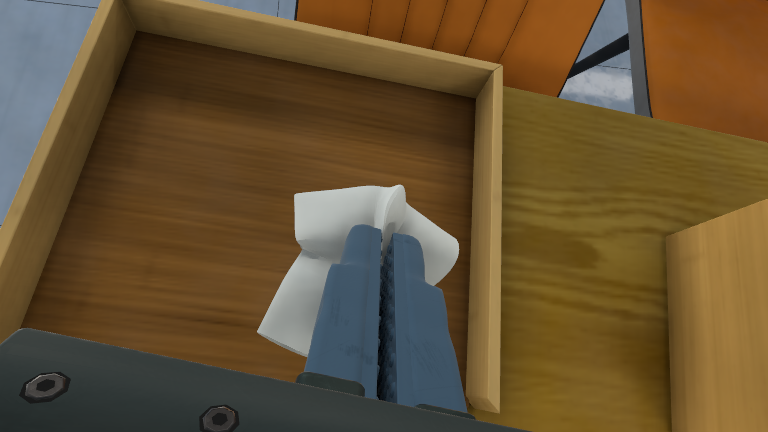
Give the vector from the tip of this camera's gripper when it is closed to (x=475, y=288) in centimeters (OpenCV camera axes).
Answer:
(5.1, 2.6, 8.4)

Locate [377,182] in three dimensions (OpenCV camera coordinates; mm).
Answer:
(-4, -20, 258)

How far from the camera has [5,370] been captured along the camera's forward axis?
0.173ft

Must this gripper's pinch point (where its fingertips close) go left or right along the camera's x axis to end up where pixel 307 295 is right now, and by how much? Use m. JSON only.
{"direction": "left", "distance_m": 0.025}

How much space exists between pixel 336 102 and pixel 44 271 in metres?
0.18

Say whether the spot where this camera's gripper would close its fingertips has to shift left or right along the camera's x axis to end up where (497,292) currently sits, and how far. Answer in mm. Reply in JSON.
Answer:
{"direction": "right", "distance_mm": 58}

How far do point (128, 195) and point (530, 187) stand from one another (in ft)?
0.77

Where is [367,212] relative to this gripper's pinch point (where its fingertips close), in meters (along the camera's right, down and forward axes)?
(-0.005, -0.015, 0.010)

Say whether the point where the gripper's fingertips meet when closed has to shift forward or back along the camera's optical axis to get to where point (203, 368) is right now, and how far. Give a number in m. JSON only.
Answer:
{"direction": "back", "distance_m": 0.092}

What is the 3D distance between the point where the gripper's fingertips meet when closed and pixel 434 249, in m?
0.02

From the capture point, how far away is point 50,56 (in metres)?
1.05

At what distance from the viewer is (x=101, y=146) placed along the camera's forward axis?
0.24 meters

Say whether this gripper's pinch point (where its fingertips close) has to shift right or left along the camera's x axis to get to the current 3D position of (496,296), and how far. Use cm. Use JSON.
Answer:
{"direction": "right", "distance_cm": 5.7}

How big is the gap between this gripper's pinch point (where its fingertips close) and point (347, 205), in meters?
0.02

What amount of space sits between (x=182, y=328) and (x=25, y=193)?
0.09 m

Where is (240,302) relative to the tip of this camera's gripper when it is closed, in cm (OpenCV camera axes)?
(-7.2, 3.1, 7.0)

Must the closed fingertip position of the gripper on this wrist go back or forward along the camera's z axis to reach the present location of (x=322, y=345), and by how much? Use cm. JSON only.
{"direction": "back", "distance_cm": 6.3}

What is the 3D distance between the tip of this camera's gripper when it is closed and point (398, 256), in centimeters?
2.0

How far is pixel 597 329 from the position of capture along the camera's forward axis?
255 mm

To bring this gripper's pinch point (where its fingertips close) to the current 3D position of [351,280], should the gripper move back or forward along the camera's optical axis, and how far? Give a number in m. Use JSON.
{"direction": "back", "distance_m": 0.039}
